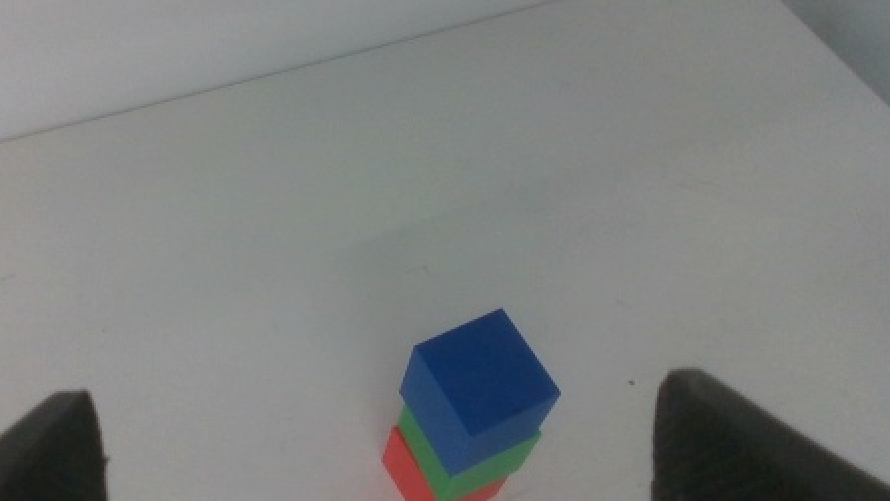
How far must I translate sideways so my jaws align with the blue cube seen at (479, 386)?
right 5.3cm
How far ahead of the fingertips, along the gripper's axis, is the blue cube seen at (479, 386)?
26.0cm
